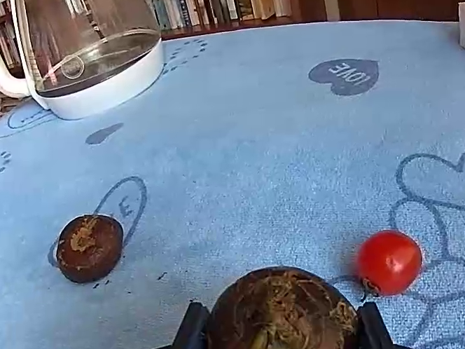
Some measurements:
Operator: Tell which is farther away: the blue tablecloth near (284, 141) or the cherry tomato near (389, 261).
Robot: The blue tablecloth.
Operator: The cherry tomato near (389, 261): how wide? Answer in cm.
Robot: 2.9 cm.
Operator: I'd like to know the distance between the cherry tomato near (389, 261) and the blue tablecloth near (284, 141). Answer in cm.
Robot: 14.2 cm.
